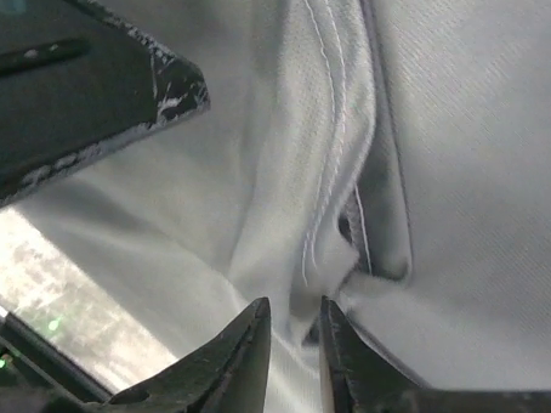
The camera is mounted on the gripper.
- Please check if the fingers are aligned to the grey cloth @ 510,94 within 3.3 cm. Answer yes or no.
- No
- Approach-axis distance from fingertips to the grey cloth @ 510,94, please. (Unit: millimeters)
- 31 mm
